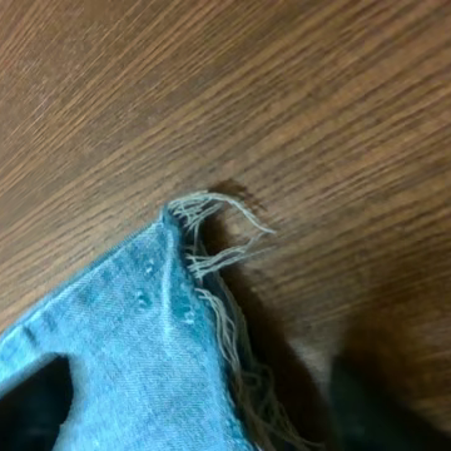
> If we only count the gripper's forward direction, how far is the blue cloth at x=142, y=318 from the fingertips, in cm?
about 3.6 cm
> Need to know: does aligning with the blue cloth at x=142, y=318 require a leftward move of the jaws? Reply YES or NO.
YES
